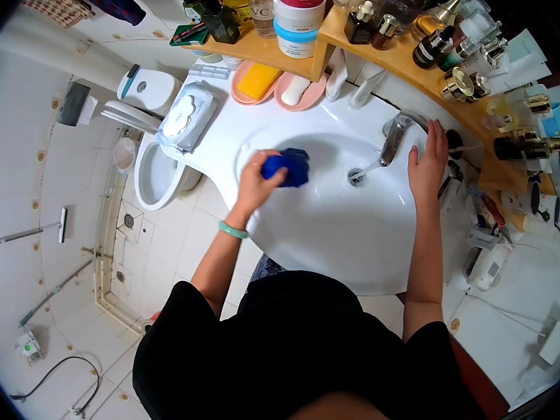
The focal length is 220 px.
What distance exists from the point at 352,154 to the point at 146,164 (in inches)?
46.70

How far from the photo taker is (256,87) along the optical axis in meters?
0.47

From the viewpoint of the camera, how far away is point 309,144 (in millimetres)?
673

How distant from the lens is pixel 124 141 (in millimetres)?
1225

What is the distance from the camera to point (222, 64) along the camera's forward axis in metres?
0.51

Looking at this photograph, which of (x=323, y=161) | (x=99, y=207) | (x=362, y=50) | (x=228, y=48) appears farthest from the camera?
(x=99, y=207)

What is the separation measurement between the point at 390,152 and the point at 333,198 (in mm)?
249

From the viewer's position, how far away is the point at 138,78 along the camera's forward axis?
0.66m

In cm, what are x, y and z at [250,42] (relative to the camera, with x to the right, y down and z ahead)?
(-5.7, -32.7, 32.4)

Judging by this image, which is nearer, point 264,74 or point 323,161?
point 264,74

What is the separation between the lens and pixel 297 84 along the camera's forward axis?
47.2cm

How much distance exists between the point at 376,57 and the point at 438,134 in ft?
0.76

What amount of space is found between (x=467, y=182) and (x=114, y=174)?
2.05 meters

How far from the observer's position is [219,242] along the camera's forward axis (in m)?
0.39

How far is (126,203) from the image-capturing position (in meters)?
1.57

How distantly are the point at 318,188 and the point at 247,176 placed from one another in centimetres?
32.0

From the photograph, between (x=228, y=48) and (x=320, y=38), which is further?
(x=228, y=48)

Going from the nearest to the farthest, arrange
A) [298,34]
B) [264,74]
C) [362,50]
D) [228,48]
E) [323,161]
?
[362,50]
[298,34]
[228,48]
[264,74]
[323,161]

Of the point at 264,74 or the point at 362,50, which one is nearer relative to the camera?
the point at 362,50

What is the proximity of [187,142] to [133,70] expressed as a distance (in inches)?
24.68

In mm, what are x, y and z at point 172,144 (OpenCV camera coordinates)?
(-280, -171, 494)

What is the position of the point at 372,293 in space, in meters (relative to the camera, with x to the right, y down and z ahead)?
(0.269, 0.241, 0.551)

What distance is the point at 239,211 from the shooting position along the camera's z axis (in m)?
0.41
